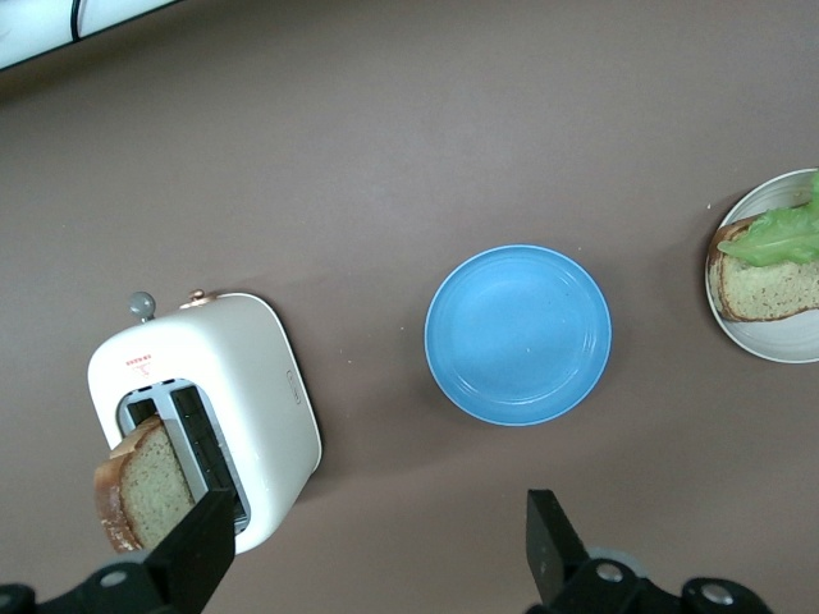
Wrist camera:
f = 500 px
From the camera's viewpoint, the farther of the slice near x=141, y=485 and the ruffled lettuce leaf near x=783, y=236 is the ruffled lettuce leaf.
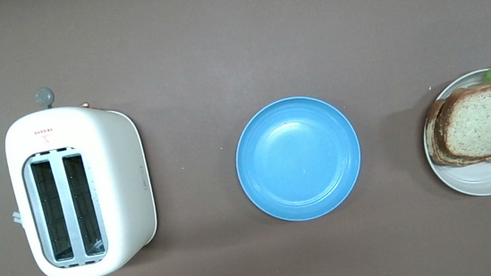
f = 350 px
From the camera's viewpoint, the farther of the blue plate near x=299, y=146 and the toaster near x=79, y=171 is the blue plate.
